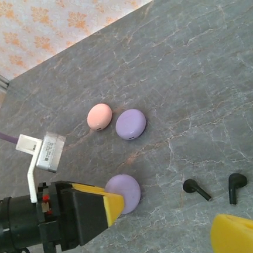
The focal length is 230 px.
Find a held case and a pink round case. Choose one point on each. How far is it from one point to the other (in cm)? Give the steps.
Held case: at (124, 192), depth ≈ 28.9 cm
Pink round case: at (99, 116), depth ≈ 39.8 cm
Gap in the image plane ≈ 11.1 cm
Depth gap = 39.8 - 28.9 = 10.9 cm
Straight-line distance = sqrt(gap in the image plane^2 + depth gap^2) = sqrt(11.1^2 + 10.9^2) = 15.6 cm
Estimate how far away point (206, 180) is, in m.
0.261
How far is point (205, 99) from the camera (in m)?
0.302
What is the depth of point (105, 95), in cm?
43.9
